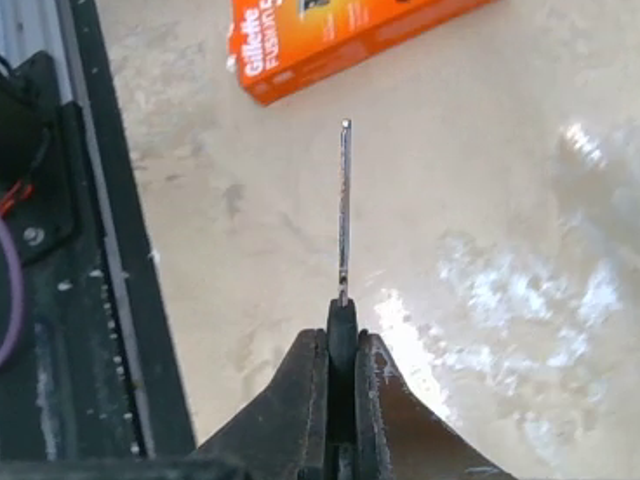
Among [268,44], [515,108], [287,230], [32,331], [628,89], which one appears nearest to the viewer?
[628,89]

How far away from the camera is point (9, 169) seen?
52.9 cm

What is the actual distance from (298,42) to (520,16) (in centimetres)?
13.8

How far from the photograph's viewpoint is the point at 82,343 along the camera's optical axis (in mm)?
467

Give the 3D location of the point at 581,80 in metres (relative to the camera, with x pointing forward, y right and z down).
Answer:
(0.362, 0.140, -0.085)

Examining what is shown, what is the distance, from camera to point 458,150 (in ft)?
1.260

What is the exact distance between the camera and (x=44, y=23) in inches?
24.99

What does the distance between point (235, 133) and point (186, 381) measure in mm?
170

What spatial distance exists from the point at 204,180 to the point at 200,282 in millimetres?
75

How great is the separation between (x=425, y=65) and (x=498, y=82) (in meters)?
0.050

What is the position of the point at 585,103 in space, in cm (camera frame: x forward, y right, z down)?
(35.7, 14.0, -7.2)

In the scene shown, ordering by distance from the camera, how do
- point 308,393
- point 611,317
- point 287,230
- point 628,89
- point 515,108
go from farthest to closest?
point 287,230
point 515,108
point 628,89
point 611,317
point 308,393

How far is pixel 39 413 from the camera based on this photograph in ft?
1.512

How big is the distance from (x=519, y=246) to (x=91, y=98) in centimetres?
38.1

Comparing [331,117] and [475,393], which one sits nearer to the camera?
[475,393]

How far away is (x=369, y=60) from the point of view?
0.438m

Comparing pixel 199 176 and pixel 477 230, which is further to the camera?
pixel 199 176

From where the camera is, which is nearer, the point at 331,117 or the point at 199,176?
the point at 331,117

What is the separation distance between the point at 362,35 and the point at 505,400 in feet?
0.762

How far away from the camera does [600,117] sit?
34.9 centimetres

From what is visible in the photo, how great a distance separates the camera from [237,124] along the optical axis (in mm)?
475

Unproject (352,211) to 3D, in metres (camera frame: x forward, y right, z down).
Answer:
(0.404, 0.019, -0.017)

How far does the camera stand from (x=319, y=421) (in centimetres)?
9.4
